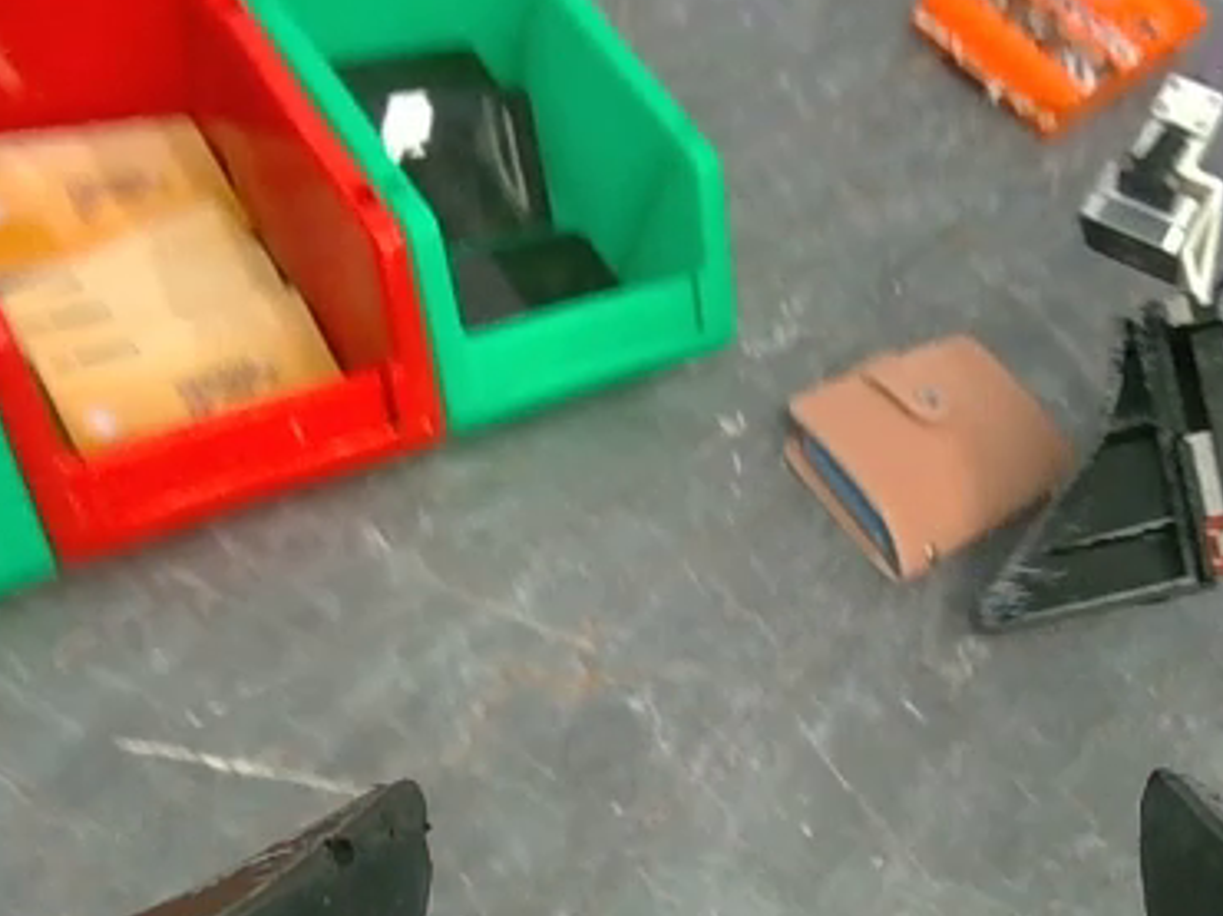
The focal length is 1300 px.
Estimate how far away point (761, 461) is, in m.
0.498
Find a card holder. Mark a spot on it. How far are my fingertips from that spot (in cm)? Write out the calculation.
Where the fingertips would meet: at (779, 810), depth ≈ 14.9 cm
Card holder: at (927, 451), depth ≈ 50.2 cm
Forward = object depth − fingertip depth = 50.2 − 14.9 = 35.3 cm
Right of the fingertips ≈ 5.2 cm
Down from the fingertips ≈ -9.2 cm
Straight-line distance = √(forward² + right² + down²) = √(35.3² + 5.2² + (-9.2)²) = 36.8 cm
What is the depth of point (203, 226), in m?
0.436
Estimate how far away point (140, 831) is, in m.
0.356
